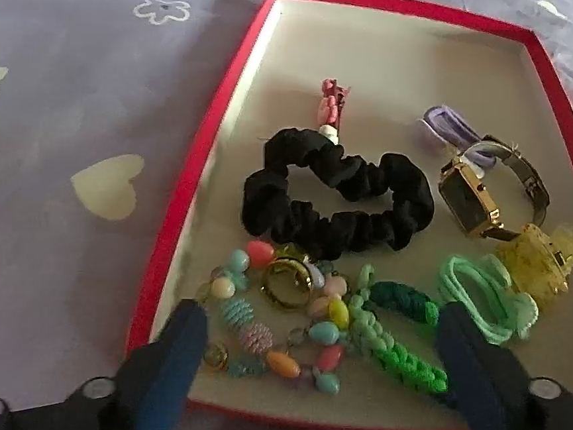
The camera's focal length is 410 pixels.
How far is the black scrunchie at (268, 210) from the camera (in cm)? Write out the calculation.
True span: about 4.8 cm
Edges: (322, 257), (350, 156)
Span in the image = sqrt((350 - 322)^2 + (257 - 156)^2) = 105 px
Distance from the camera = focal length * true span / span in the image = 410 * 4.8 / 105 = 18.7 cm
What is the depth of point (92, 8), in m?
0.25
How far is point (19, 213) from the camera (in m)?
0.16
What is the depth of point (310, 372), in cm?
14.9
